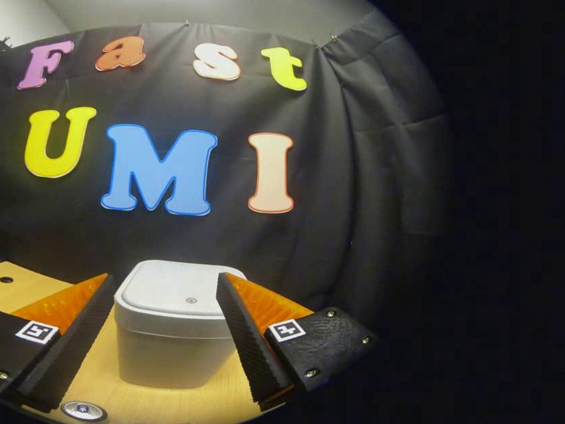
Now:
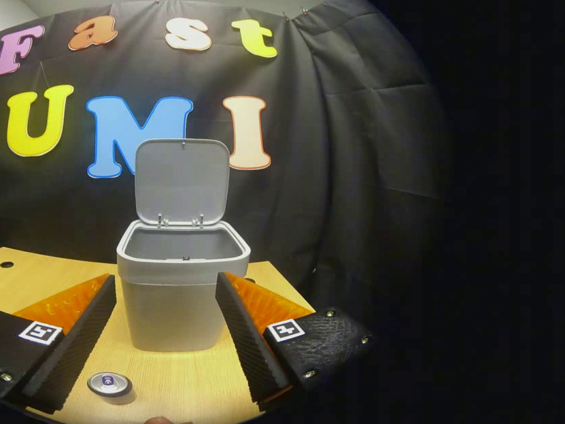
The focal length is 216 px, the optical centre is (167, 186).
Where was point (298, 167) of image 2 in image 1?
[320, 210]
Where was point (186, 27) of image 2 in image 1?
[215, 54]
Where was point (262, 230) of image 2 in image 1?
[277, 273]
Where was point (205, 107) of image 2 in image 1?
[230, 144]
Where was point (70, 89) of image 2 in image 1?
[92, 112]
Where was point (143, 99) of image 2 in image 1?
[165, 130]
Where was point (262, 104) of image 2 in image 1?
[289, 142]
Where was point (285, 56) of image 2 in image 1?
[314, 88]
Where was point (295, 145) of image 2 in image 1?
[319, 187]
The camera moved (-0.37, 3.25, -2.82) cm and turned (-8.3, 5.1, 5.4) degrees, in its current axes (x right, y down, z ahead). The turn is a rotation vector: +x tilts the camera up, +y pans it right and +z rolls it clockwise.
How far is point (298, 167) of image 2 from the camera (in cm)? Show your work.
Match in image 1: (320, 210)
Lens distortion: too large to triangulate
Depth by eye ~ 69.4 cm
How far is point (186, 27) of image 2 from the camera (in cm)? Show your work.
Match in image 1: (215, 54)
Lens distortion: too large to triangulate
Depth by eye ~ 65.4 cm
